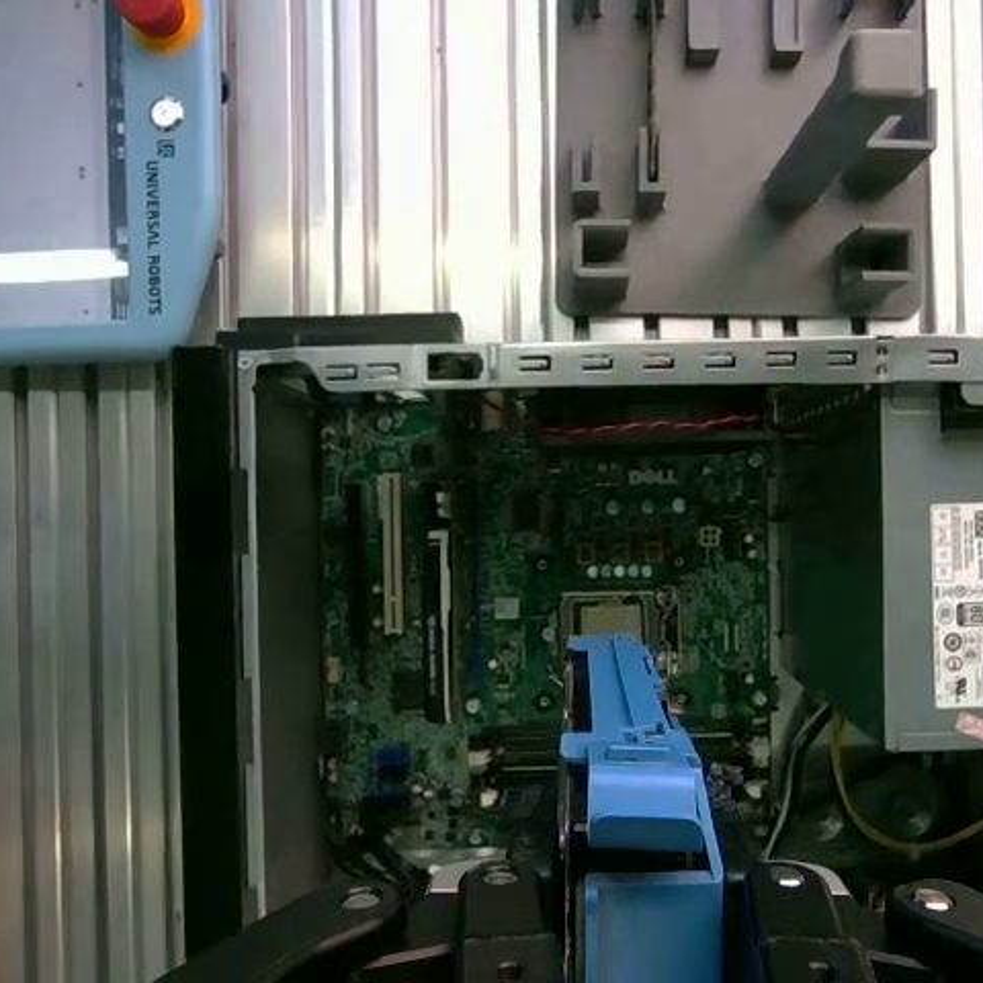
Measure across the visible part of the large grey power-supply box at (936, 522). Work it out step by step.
Physical size: about 13.6 cm
Edge pixels: (934, 391), (941, 749)
Apparent size = sqrt((941 - 934)^2 + (749 - 391)^2) = 358 px
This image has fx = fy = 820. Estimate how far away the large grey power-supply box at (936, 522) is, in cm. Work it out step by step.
Depth = focal length * physical size / apparent size = 820 * 13.6 / 358 = 31.2 cm
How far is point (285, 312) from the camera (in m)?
0.453
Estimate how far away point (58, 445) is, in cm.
45.6
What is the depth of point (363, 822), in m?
0.433
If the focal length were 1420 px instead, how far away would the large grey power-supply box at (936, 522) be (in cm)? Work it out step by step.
Depth = focal length * physical size / apparent size = 1420 * 13.6 / 358 = 53.9 cm
